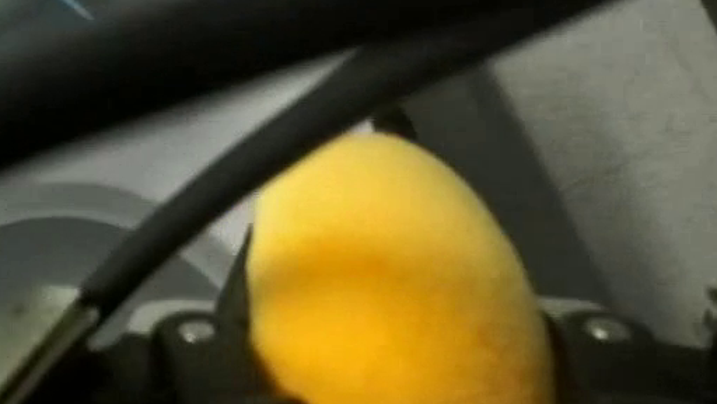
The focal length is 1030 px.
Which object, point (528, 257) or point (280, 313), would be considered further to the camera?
point (528, 257)

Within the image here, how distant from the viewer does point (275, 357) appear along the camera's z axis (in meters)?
0.121

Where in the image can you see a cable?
[51, 103]

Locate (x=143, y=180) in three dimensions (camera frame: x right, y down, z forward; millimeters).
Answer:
(-72, -7, 338)

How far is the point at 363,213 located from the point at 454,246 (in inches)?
0.47

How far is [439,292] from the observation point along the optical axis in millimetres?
125

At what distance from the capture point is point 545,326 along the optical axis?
0.135 meters

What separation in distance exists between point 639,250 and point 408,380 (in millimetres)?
1230

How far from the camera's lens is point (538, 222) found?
1293 mm

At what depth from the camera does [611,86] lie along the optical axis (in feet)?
4.168

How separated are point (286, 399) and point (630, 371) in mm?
42

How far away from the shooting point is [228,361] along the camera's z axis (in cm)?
12.2

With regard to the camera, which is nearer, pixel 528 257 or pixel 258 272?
pixel 258 272

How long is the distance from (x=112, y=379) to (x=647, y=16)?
1.223m

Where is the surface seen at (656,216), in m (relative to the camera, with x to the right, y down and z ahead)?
(0.341, 0.016, 1.296)

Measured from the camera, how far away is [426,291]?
124 millimetres

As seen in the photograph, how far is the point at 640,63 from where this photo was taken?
126.8cm
